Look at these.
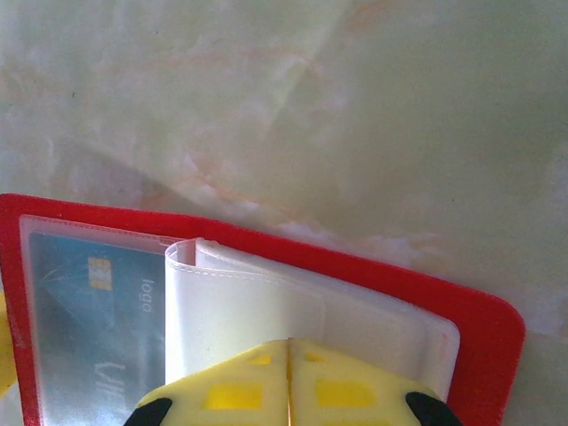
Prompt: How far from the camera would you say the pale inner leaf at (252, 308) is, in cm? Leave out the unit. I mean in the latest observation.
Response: 9.6

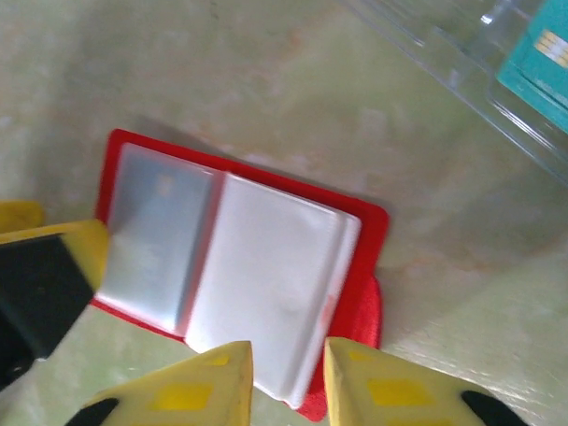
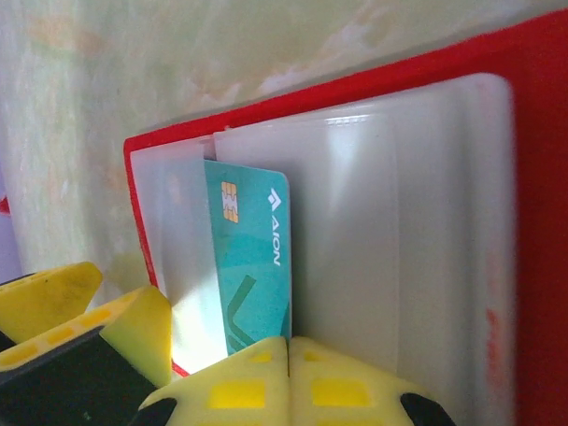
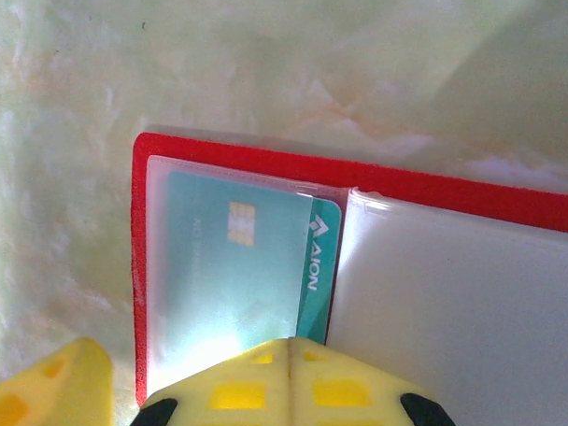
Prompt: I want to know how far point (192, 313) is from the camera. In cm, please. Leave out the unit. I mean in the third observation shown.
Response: 14.4

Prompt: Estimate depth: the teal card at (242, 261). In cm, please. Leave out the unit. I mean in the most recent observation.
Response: 10.0

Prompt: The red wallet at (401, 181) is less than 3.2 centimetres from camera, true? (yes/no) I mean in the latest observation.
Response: No

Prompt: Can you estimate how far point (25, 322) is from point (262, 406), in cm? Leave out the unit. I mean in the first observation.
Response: 11.4

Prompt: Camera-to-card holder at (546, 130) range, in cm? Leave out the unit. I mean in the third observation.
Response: 5.6

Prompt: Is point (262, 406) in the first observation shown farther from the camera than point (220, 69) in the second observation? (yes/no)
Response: No

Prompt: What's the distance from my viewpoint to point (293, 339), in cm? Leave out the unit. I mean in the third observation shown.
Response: 8.8

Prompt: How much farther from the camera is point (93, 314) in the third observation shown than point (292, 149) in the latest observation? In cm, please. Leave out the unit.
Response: 3.9

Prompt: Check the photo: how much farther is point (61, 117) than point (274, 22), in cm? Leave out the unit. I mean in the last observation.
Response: 5.5

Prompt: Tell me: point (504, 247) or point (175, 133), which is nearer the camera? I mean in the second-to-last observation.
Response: point (504, 247)

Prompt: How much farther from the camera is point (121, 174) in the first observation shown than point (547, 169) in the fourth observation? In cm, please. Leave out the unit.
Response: 6.6

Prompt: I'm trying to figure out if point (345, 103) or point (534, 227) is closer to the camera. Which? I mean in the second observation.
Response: point (534, 227)

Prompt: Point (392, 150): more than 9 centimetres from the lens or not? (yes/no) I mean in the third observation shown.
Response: No

